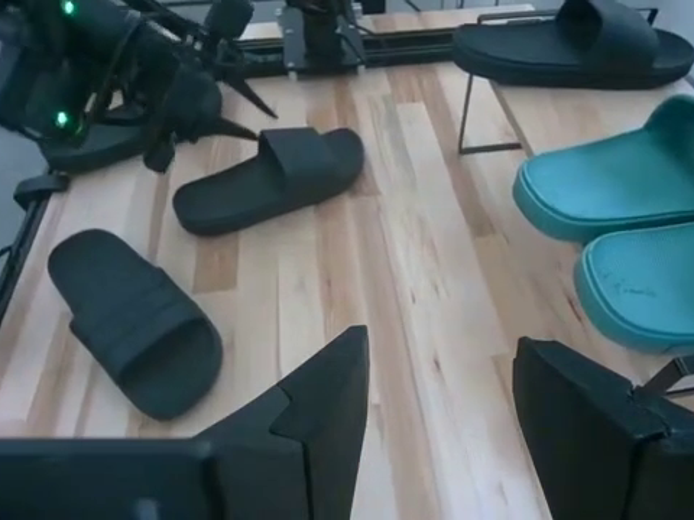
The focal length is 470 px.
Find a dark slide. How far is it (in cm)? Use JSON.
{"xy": [594, 48], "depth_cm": 43.4}
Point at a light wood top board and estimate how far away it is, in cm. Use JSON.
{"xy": [415, 259], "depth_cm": 52.1}
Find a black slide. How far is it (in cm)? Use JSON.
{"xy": [142, 327], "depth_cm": 40.3}
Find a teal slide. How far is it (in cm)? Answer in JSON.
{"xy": [673, 172], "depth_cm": 35.7}
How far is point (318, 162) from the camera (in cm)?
54.7
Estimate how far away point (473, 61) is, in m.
0.455
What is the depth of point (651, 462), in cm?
5.7
